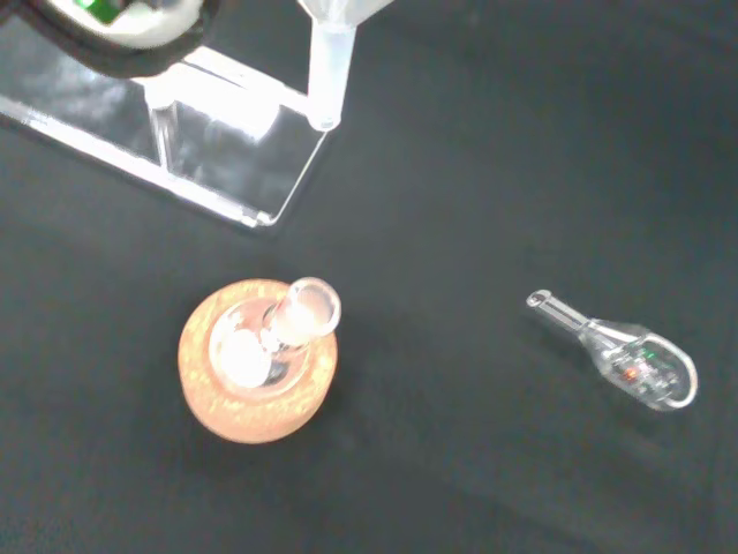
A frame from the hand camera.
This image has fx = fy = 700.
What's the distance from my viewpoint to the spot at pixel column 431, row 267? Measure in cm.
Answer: It's about 42.8 cm away.
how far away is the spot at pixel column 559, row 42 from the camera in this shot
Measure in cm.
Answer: 53.3 cm, roughly.
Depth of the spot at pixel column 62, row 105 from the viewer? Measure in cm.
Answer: 42.9 cm or so.
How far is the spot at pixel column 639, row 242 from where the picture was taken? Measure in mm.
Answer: The depth is 464 mm.
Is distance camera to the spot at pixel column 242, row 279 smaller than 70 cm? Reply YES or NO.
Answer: YES
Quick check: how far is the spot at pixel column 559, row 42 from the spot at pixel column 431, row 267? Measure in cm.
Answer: Roughly 22.6 cm in a straight line.
